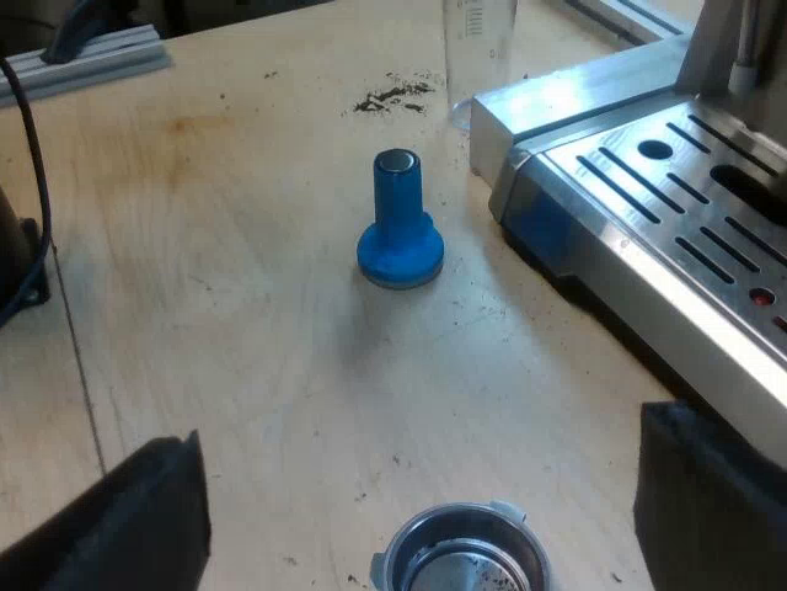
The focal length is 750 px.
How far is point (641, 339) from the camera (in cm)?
36.5
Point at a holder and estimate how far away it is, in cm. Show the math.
Pixel: (461, 557)
Endpoints: (387, 546), (541, 546)
Size in pixels = 541 - 387 = 154 px
True size ~ 5.6 cm
Depth = focal length * true size / size in pixels = 750 * 5.6 / 154 = 27.3 cm
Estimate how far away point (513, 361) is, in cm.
38.6
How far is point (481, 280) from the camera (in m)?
0.43
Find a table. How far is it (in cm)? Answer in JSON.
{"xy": [221, 246], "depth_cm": 45.5}
